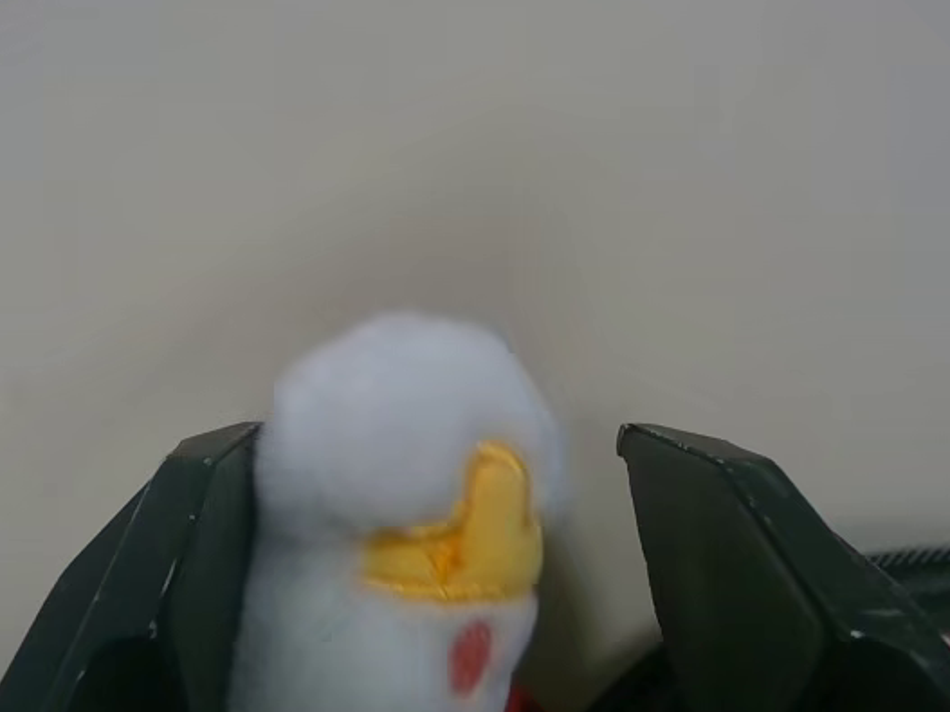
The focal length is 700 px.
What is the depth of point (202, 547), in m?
0.069
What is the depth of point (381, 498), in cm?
8.1
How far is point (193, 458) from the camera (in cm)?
7.6
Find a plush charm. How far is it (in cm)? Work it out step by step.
Position in the image: (411, 471)
Opposite edges: (258, 504), (538, 572)
Span in the image = √((538 − 258)² + (572 − 504)²) = 288 px
Actual span ≈ 3.5 cm
Depth = focal length × actual span ÷ span in the image = 700 × 3.5 ÷ 288 = 8.5 cm
